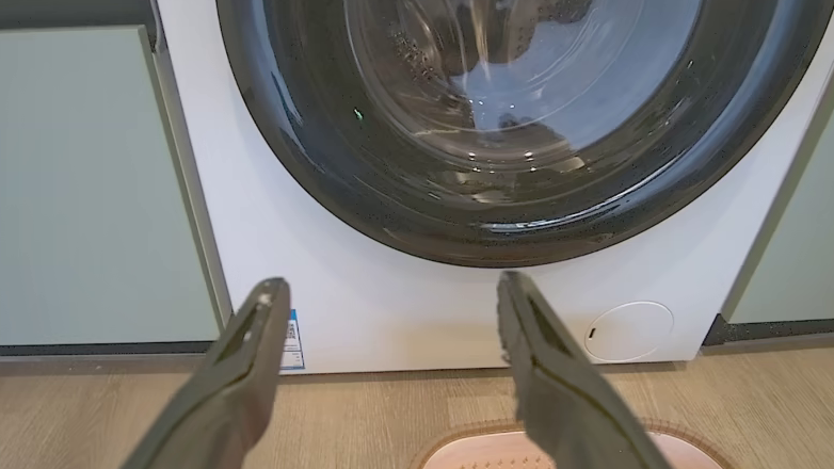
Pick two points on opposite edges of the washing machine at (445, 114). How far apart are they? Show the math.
Actual size ≈ 59.8 cm
Opposite edges: (181, 114), (812, 114)
Size in pixels = 812 - 181 = 631 px
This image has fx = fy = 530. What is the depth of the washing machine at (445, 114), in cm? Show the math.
Distance from the camera = focal length × actual size / size in pixels = 530 × 59.8 / 631 = 50.2 cm
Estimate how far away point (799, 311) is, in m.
0.69
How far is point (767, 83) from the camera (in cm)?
43.7
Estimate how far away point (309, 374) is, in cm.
72.2
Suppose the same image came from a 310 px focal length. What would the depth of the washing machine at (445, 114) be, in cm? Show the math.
Distance from the camera = focal length × actual size / size in pixels = 310 × 59.8 / 631 = 29.4 cm
